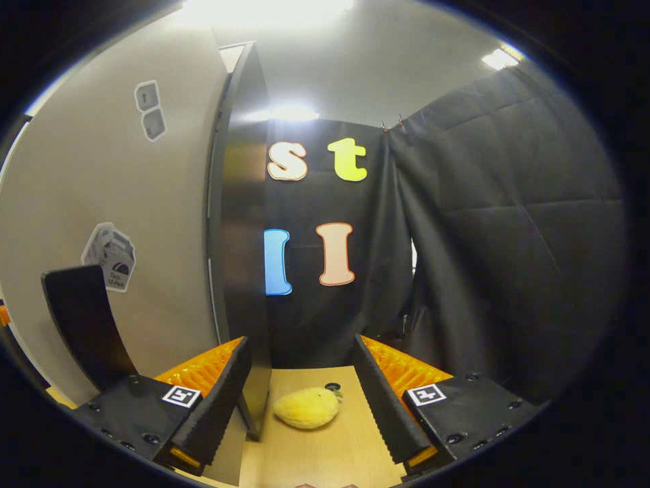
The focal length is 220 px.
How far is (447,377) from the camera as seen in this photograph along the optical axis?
0.237ft

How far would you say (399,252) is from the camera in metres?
0.93

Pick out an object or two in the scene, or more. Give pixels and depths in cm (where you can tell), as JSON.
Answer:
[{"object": "dark handle", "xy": [84, 325]}, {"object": "yellow plush toy", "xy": [307, 409], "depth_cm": 39.5}]

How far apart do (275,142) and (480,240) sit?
900 mm

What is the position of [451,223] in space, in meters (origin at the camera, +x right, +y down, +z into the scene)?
(0.458, -0.085, 0.673)

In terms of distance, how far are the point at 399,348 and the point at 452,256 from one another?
53.9 cm

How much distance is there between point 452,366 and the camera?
0.55 metres

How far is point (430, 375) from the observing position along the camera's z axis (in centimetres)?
7.9

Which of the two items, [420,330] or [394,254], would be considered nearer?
[420,330]

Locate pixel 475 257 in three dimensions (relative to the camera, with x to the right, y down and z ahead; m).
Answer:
(0.493, 0.044, 0.574)

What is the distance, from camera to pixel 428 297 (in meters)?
0.79

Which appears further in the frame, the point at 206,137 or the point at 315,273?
the point at 315,273

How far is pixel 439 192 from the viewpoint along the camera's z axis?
72.3 cm

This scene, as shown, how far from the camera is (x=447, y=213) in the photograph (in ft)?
2.27

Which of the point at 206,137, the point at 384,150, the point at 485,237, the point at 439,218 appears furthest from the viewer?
the point at 384,150

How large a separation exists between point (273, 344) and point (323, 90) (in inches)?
63.93

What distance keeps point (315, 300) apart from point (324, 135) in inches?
34.65

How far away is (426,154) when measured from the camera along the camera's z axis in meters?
0.76
